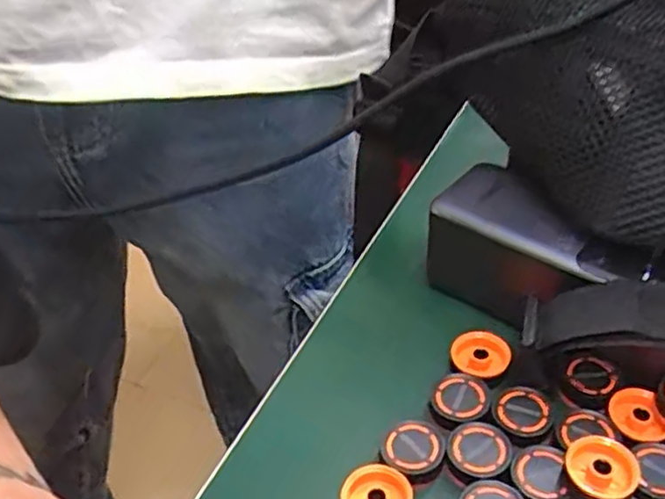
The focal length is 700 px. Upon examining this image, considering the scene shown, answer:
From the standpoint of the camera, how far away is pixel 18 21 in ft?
1.19

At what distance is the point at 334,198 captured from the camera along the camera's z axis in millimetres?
505

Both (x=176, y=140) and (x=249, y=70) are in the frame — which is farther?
(x=176, y=140)

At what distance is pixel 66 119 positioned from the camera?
1.432 feet

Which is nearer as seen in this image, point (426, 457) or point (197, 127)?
point (426, 457)

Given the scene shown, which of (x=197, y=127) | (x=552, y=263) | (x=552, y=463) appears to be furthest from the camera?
(x=197, y=127)

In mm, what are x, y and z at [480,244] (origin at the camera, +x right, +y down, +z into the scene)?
(67, -2, 313)

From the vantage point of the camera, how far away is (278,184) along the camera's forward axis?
0.47 m

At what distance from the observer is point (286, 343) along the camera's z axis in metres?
0.56

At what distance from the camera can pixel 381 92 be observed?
1.213 ft

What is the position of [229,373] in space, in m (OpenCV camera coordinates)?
(-0.098, 0.119, 0.675)

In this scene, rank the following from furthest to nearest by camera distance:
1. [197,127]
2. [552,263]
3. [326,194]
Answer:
[326,194] → [197,127] → [552,263]

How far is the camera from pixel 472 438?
27.1 cm

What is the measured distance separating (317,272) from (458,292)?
0.20 m

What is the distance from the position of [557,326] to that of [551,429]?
0.04m

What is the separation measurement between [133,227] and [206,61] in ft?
0.56

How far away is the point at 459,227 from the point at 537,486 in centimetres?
11.8

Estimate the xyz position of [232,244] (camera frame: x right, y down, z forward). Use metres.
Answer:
(-0.070, -0.003, 0.500)

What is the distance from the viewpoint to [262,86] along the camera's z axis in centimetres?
42.2

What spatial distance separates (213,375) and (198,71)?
372 mm

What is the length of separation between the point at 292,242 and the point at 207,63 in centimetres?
14.8

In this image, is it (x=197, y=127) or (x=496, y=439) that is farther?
(x=197, y=127)

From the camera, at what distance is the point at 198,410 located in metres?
1.29
